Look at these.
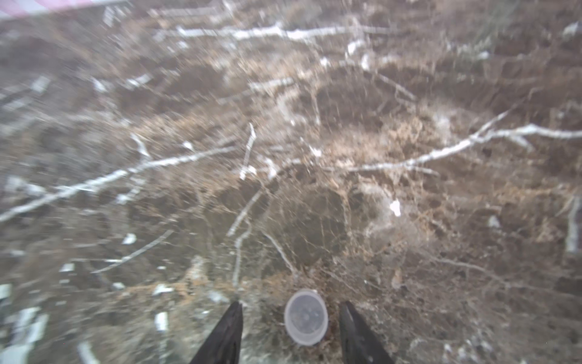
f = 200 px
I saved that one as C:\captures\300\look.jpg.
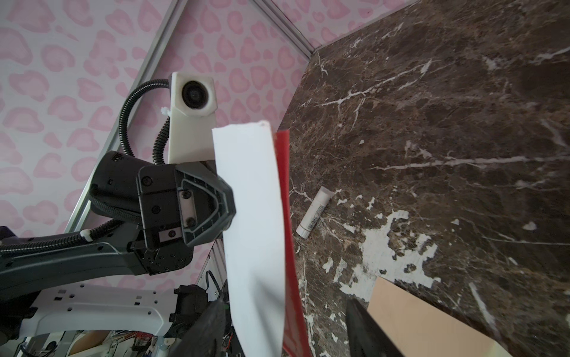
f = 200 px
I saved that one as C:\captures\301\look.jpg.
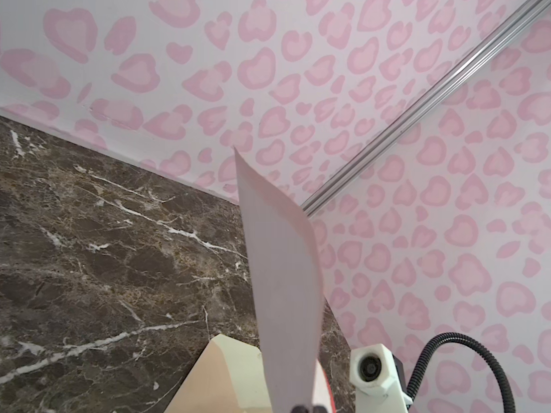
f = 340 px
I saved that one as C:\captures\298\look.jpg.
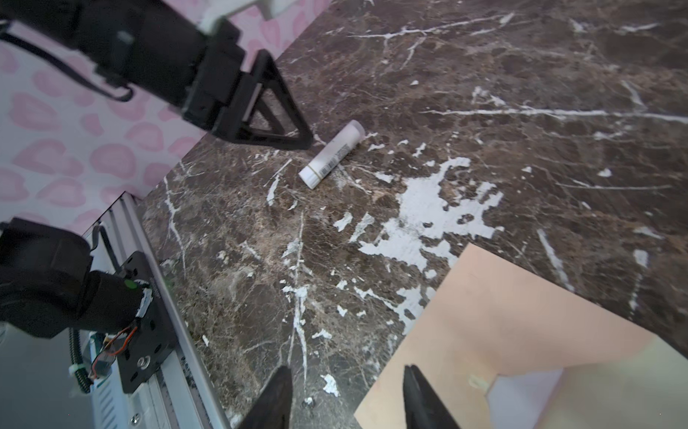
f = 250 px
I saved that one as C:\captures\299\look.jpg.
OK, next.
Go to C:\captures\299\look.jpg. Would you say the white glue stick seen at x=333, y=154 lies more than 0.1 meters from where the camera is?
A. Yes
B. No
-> A
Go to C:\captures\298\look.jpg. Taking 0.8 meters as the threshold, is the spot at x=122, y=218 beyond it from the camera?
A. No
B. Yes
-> A
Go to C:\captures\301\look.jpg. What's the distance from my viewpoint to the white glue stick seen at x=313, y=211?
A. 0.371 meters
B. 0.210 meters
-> A
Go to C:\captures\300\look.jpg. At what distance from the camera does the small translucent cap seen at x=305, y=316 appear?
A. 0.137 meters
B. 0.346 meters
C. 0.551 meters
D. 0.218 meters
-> A
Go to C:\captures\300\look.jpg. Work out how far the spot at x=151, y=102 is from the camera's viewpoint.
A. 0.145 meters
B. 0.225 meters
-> B
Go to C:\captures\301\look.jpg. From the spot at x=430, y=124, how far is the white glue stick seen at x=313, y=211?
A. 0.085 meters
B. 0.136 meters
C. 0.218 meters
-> C
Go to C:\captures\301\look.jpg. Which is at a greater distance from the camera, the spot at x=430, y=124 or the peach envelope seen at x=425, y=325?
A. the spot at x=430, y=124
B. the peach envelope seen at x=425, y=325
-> A
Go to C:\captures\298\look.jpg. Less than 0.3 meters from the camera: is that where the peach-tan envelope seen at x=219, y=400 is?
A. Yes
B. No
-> B
